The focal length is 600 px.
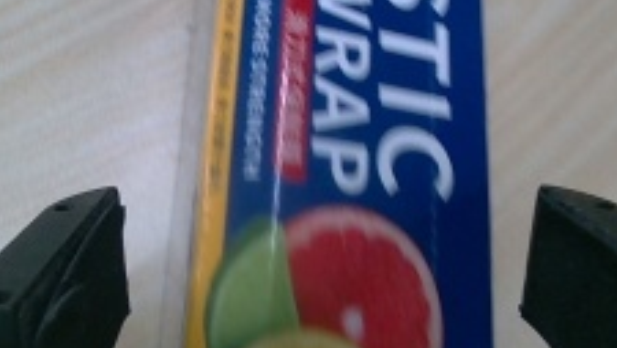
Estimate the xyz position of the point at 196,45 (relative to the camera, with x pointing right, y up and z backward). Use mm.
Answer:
(-29, 33, -154)

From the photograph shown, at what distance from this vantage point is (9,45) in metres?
0.141

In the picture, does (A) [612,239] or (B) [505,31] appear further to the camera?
(B) [505,31]

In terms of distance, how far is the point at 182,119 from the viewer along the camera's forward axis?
14.8 cm

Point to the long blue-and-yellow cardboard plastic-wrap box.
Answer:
[346,198]

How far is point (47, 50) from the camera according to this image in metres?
0.143

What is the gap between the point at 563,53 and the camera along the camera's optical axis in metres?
0.185

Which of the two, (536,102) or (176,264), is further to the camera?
(536,102)

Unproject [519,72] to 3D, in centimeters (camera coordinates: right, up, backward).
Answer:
(6.1, 3.0, -17.9)

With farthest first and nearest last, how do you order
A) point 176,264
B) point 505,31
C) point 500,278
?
point 505,31, point 500,278, point 176,264

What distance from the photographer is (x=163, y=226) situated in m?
0.140

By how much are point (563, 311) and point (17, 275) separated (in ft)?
0.254

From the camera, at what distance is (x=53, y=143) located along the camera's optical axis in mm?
138

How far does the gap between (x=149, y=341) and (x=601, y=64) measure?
6.11 inches

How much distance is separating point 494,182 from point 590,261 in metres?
0.083

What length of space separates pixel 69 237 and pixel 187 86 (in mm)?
79

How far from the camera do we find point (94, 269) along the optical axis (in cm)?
8.3

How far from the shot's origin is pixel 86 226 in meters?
0.082
